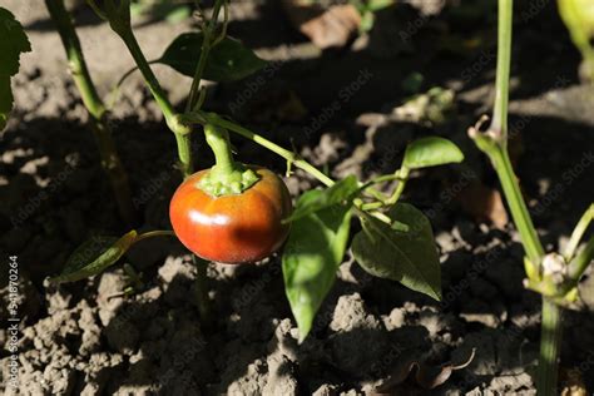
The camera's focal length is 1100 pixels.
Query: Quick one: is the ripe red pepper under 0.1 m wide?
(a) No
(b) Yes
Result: (b) Yes
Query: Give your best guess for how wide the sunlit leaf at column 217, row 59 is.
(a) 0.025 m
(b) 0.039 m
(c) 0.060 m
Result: (a) 0.025 m
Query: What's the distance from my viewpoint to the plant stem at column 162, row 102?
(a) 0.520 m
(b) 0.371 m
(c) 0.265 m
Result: (a) 0.520 m
